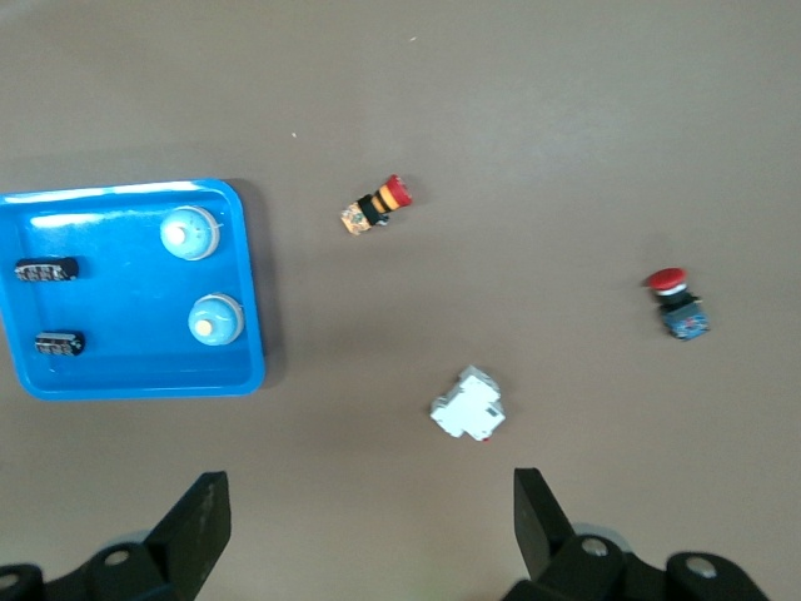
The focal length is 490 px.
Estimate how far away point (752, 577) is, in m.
0.630
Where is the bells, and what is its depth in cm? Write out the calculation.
Pixel: (192, 234)
Edges: (189, 205), (189, 259)
Apparent span = 259 - 205 = 54 px
True span: about 6.2 cm
Depth = focal length * true span / apparent span = 490 * 6.2 / 54 = 56.3 cm
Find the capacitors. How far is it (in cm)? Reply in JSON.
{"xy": [39, 269], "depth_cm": 58.0}
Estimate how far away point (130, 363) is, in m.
0.638
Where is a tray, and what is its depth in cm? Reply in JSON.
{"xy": [139, 374], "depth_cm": 63.3}
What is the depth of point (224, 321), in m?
0.574
